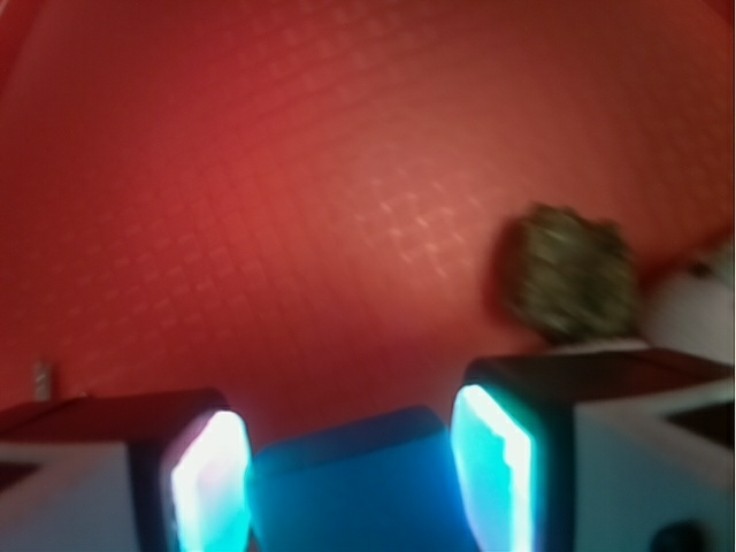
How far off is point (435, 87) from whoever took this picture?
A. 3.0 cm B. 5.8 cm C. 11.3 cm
C
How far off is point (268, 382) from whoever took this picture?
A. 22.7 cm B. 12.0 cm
B
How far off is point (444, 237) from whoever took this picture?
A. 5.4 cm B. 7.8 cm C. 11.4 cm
C
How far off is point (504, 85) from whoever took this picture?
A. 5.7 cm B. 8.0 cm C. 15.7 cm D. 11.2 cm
D
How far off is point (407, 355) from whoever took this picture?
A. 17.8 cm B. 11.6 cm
B
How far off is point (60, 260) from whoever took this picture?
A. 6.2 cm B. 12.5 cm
B
